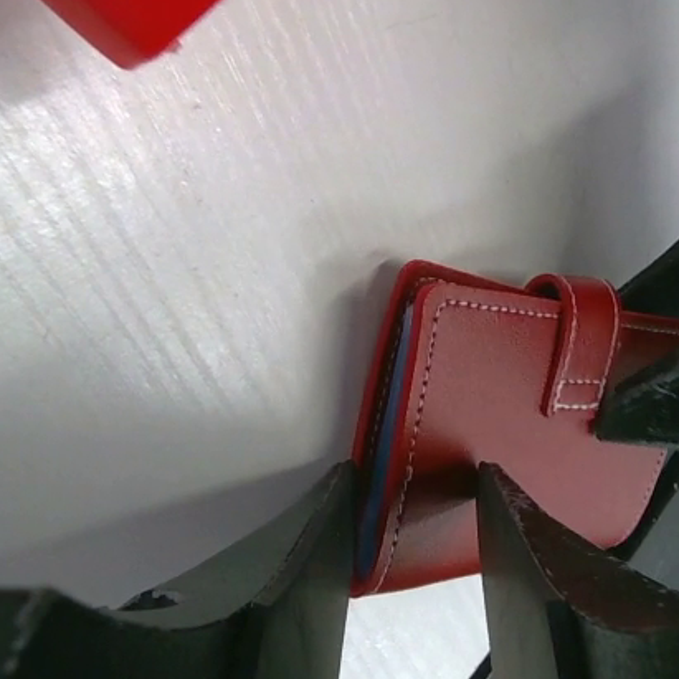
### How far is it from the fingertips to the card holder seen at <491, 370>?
It measures 1.2 inches.

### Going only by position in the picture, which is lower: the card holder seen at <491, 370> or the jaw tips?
The jaw tips are lower in the picture.

